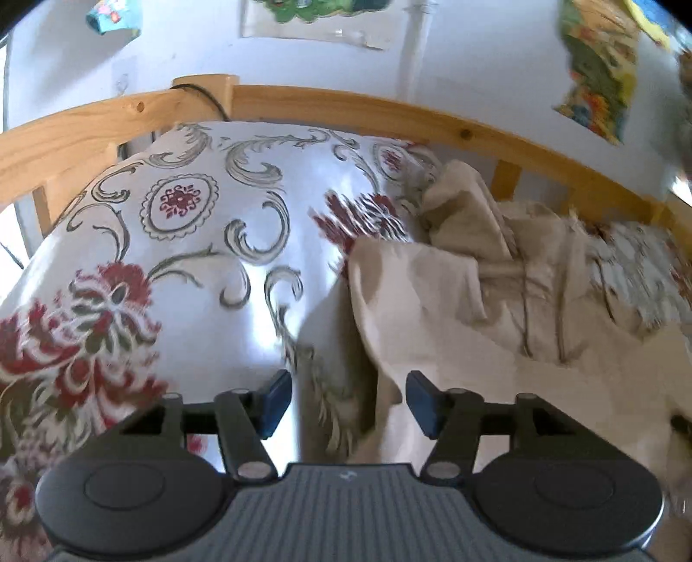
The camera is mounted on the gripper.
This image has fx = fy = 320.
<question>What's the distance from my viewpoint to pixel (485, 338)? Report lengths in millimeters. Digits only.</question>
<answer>289</answer>
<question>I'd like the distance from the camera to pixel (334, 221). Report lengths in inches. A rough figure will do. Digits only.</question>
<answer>11</answer>
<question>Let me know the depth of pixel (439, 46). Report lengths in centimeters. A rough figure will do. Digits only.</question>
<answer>42</answer>
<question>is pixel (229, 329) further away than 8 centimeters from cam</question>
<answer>yes</answer>
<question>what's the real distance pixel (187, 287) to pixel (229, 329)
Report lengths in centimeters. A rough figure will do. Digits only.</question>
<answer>4</answer>
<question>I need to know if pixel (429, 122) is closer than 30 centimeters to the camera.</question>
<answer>no</answer>
